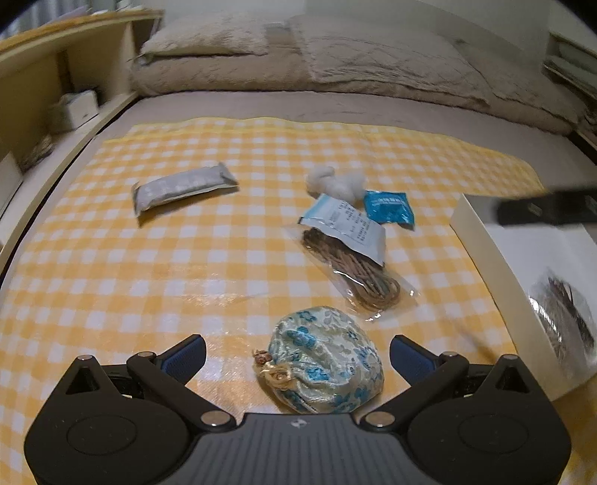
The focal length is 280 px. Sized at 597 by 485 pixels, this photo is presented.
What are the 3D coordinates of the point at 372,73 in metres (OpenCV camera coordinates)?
(0.226, -0.606, 0.669)

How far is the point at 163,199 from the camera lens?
306mm

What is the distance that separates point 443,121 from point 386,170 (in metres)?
0.412

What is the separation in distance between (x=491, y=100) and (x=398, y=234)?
37.74 inches

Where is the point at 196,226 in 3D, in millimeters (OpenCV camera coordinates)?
(-117, -52, 303)

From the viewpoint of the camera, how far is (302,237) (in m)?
0.314

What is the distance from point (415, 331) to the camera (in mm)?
240

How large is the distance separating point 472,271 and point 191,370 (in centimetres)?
31.7

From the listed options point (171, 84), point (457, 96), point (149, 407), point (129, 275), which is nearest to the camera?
point (149, 407)

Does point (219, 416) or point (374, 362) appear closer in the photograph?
point (219, 416)

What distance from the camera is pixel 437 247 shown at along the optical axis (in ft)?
1.035

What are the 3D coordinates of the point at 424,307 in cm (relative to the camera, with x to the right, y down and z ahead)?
(12.7, 3.6, 25.8)

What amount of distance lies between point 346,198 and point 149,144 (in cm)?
37.7

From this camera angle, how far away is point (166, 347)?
0.674 feet

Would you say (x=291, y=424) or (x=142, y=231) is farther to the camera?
(x=142, y=231)

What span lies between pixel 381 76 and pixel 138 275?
33.58 inches

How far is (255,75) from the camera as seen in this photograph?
633 millimetres

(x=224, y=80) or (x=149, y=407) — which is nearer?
(x=149, y=407)

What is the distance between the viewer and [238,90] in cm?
65.9

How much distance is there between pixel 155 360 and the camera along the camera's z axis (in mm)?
93

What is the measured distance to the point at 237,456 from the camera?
47mm

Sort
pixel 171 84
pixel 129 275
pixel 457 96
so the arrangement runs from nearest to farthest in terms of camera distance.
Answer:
pixel 129 275 < pixel 171 84 < pixel 457 96

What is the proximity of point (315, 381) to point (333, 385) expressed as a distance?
1.1 centimetres
